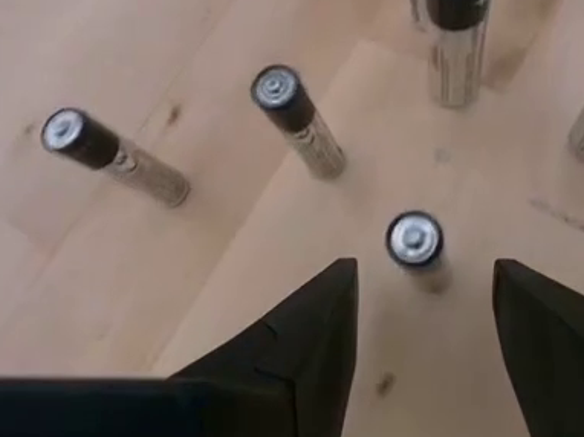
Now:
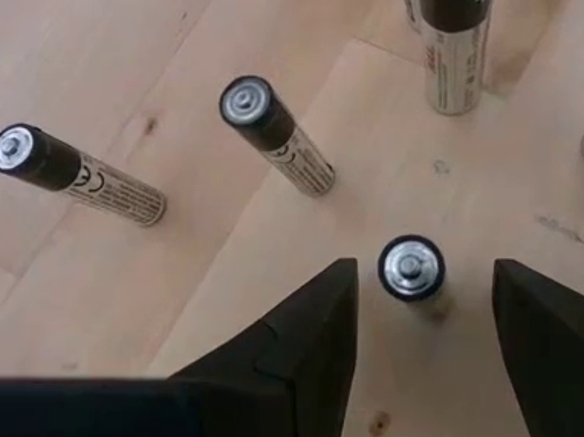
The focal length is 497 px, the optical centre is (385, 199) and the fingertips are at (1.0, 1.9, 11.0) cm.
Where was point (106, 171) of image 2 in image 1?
[139, 153]
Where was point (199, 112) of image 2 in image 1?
[219, 102]
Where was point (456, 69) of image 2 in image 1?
[457, 66]
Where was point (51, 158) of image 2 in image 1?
[95, 138]
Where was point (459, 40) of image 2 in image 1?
[460, 40]
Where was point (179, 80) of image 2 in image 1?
[202, 71]
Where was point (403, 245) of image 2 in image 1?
[407, 219]
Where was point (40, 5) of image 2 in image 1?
out of view
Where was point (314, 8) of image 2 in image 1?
[328, 6]
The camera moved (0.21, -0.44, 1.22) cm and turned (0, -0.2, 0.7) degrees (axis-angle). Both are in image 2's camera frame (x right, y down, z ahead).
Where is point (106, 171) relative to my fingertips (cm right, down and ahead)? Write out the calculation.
Match in image 1: (139, 153)
Lens distortion: small
Without the rotation = (139, 153) rotated by (0, 0.2, -0.7) degrees = (141, 156)
Shift in x = 141 - 106 = 35 px
Pixels from centre = 141 - 385 = -244 px
Depth = (focal length * move right - pixels from centre * move ahead) / shift = (497 * 0.21 - (-244) * 1.22) / 35 = (104.37 - (-297.68)) / 35 = 402.05 / 35 = 11.5 cm
Right of the camera = (x - centre x) * depth / focal length = (106 - 385) * 11.5 / 497 = -6.5 cm
Down from the camera = (y - centre y) * depth / focal length = (171 - 199) * 11.5 / 497 = -0.6 cm
From the fingertips = (right, down, depth) - fingertips = (-6.5, -0.6, 11.5) - (1.0, 1.9, 11.0) = (-7.5, -2.5, 0.5) cm
Is that point where the fingertips would close? no
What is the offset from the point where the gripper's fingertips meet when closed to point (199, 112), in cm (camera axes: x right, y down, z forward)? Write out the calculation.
Match in image 1: (219, 102)
Lens distortion: small
Without the rotation = (219, 102) rotated by (0, 0.2, -0.7) degrees = (220, 104)
Shift in x = 220 - 199 = 21 px
Pixels from centre = 220 - 385 = -165 px
Depth = (focal length * move right - pixels from centre * move ahead) / shift = (497 * 0.21 - (-165) * 1.22) / 21 = (104.37 - (-201.3)) / 21 = 305.67 / 21 = 14.6 cm
Right of the camera = (x - centre x) * depth / focal length = (199 - 385) * 14.6 / 497 = -5.5 cm
Down from the camera = (y - centre y) * depth / focal length = (112 - 199) * 14.6 / 497 = -2.6 cm
From the fingertips = (right, down, depth) - fingertips = (-5.5, -2.6, 14.6) - (1.0, 1.9, 11.0) = (-6.5, -4.5, 3.6) cm
Is that point where the fingertips would close? no
